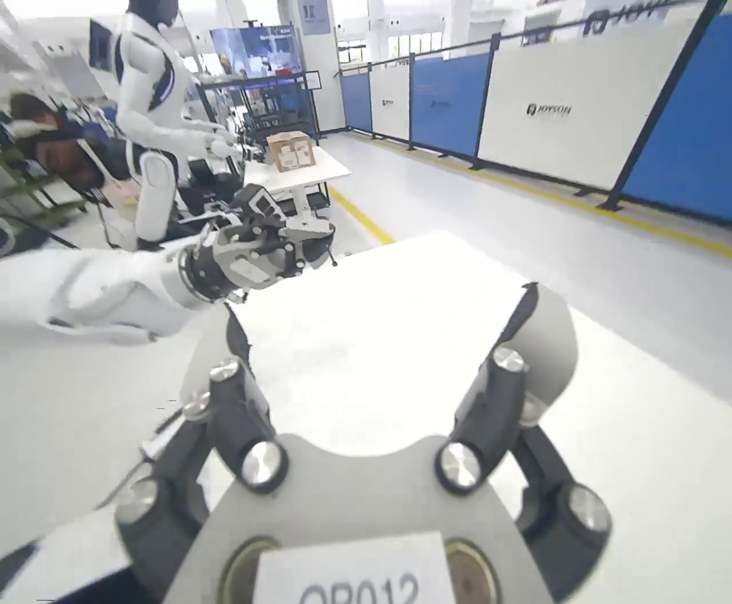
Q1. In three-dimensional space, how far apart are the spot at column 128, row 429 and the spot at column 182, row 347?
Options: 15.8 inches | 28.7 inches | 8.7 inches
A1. 15.8 inches

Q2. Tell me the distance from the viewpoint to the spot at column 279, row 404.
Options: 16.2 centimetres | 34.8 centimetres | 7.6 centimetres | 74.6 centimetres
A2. 34.8 centimetres

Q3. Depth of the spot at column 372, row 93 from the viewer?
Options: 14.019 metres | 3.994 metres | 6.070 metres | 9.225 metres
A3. 3.994 metres

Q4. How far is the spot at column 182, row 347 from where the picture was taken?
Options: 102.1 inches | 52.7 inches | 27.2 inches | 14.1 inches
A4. 52.7 inches

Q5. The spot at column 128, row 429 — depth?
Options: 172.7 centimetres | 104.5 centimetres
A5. 104.5 centimetres

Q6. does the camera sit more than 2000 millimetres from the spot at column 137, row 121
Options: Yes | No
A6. No

